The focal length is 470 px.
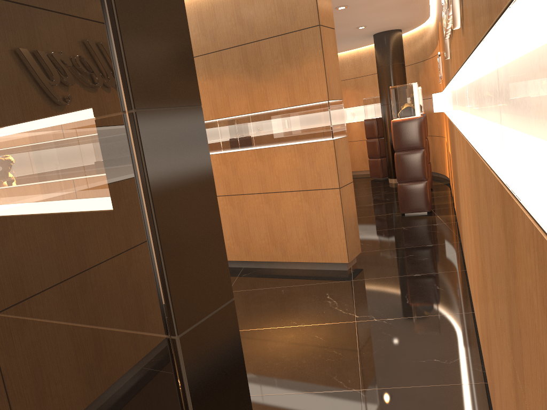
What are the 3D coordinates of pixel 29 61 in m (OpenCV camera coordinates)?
(-0.68, -0.40, 1.31)

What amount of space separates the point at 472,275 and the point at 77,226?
2819 mm

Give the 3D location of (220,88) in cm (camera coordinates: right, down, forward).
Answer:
(-61, -135, 546)

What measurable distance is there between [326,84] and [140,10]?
3300 mm

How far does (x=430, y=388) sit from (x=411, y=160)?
4.86m

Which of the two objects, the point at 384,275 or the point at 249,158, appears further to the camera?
the point at 249,158

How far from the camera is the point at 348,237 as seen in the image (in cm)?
514

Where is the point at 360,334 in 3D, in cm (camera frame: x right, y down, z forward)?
(68, 101, 368)

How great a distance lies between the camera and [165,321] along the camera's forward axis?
1.83 m

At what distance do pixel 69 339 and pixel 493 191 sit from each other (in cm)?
135

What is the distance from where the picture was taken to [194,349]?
193cm

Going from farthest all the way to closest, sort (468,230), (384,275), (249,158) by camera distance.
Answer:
(249,158) → (384,275) → (468,230)

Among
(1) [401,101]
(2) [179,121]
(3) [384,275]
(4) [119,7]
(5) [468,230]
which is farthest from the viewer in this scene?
(1) [401,101]

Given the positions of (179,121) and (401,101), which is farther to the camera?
(401,101)

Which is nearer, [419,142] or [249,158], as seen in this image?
[249,158]

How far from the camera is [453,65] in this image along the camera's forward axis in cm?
353

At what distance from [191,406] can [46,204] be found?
1.04 m

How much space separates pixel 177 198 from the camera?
6.16 ft

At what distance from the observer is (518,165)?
99cm

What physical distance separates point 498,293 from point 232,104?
4.27m

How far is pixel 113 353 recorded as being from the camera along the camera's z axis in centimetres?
154

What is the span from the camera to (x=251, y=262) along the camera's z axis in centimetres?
586

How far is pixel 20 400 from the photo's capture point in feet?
3.93
